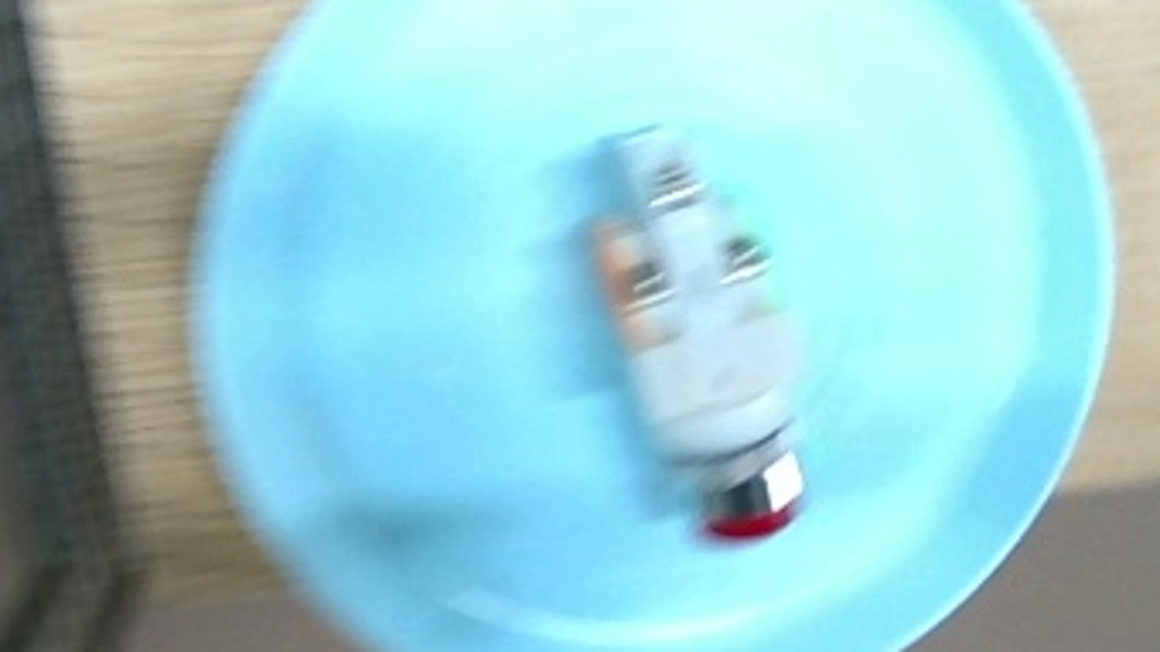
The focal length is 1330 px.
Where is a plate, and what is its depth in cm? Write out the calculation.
Pixel: (400, 237)
Edge pixels: (196, 288), (1110, 288)
Apparent size = 1110 - 196 = 914 px
Physical size ~ 19.0 cm
Depth = focal length * physical size / apparent size = 1330 * 19.0 / 914 = 27.6 cm
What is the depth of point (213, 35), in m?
0.26
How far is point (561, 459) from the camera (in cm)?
29.0
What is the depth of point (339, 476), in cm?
28.1
